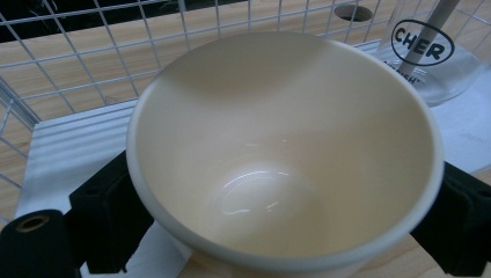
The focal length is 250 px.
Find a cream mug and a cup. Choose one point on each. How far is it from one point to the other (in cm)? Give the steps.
Cream mug: at (285, 156), depth ≈ 13.1 cm
Cup: at (435, 43), depth ≈ 15.7 cm
Difference across the image ≈ 12.1 cm
Depth difference = 15.7 − 13.1 = 2.6 cm
Total distance = √(difference across the image² + depth difference²) = √(12.1² + 2.6²) = 12.4 cm
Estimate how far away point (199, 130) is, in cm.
10.1
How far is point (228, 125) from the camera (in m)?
0.113
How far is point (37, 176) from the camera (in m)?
0.163
